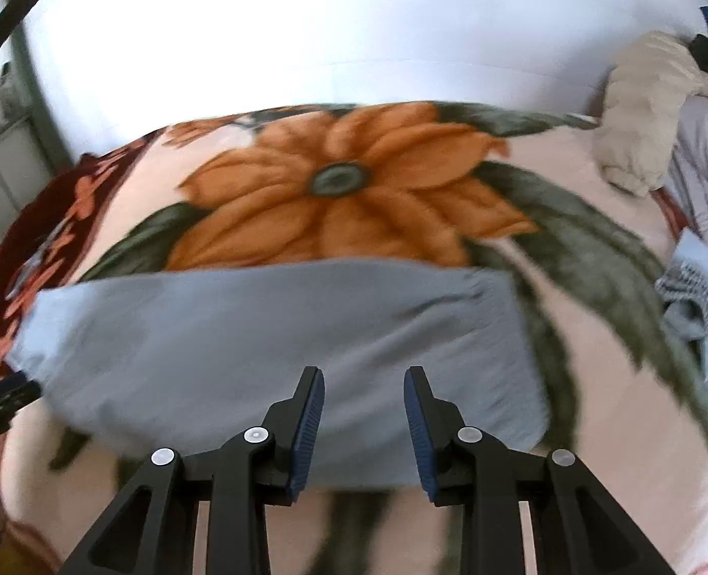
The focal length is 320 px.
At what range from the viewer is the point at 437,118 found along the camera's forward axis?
438 mm

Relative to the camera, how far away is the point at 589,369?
0.19 m

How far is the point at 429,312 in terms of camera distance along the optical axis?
8.84 inches

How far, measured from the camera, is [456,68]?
1.743 feet

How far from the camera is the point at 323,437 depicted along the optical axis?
171 millimetres

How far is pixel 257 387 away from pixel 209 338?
2.66 inches

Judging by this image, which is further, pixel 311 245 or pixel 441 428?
pixel 311 245

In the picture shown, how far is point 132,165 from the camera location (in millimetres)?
501

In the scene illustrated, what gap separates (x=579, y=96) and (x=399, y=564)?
0.90 m

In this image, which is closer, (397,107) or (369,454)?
(369,454)

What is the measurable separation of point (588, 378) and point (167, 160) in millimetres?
683

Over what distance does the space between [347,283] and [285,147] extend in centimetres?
31.6

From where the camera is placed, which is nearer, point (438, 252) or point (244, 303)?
point (244, 303)

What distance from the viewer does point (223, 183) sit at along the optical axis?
433 mm

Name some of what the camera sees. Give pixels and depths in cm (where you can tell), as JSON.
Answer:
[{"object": "gathered waistband", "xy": [489, 294], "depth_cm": 21.2}, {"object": "striped grey garment", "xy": [699, 303]}]

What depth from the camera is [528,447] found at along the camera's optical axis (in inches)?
5.64

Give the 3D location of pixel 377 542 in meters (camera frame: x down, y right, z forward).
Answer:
(0.148, 0.012, 0.139)

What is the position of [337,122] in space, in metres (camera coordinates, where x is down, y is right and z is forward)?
(-0.268, -0.029, 0.466)
